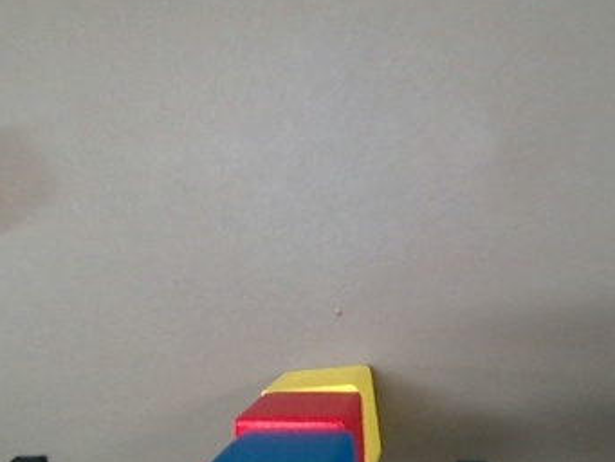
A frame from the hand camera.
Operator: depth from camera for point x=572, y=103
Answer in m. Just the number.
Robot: 0.358
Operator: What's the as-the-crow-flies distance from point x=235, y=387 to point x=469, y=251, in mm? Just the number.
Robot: 155
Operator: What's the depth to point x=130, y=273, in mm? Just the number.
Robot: 420
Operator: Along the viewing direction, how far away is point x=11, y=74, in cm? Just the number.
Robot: 43.5
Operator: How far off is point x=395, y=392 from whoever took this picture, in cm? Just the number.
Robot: 38.5
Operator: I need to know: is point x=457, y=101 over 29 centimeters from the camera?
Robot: yes
